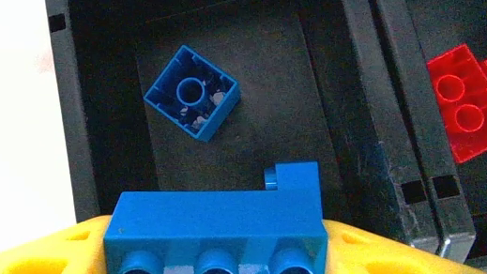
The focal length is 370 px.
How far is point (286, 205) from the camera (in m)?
0.09
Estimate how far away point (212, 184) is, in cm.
20.4
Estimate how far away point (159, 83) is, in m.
0.17
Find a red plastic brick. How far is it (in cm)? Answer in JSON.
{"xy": [479, 120], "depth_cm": 17.0}
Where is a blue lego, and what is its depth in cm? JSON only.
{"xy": [239, 256], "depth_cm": 7.8}
